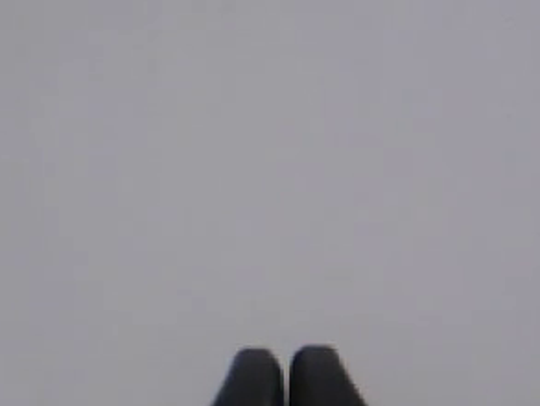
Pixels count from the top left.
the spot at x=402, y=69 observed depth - 532 millimeters.
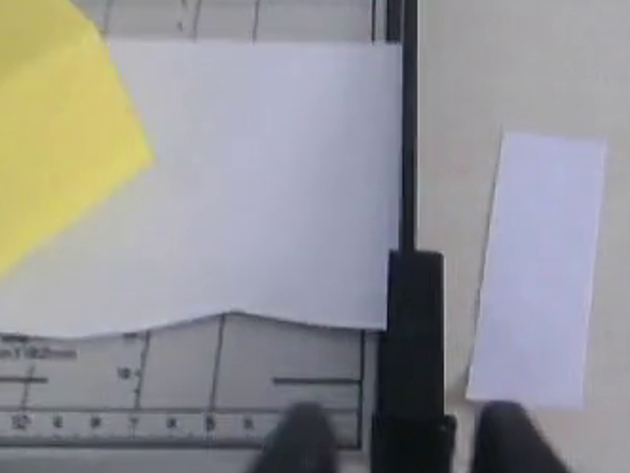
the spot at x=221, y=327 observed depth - 266 millimeters.
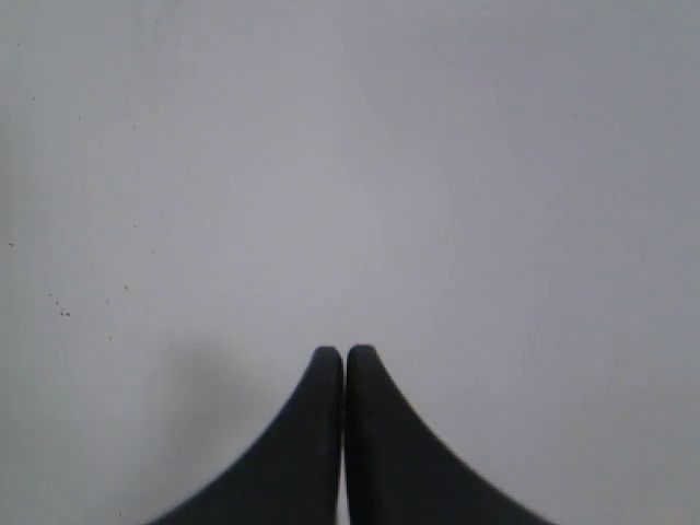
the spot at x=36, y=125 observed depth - 762 millimeters.
